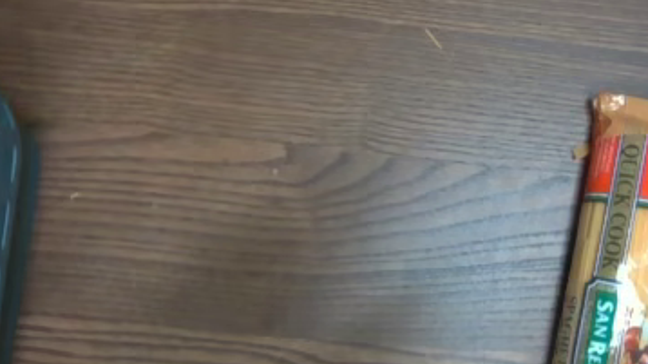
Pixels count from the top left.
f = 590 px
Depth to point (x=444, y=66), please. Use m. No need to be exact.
~0.39 meters
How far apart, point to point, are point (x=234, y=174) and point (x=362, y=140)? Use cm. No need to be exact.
~9 centimeters
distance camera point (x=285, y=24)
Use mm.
~410 millimeters
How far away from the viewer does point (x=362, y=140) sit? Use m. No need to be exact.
~0.39 meters
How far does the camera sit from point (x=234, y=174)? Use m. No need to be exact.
~0.40 meters
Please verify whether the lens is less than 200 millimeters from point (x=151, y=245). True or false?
false
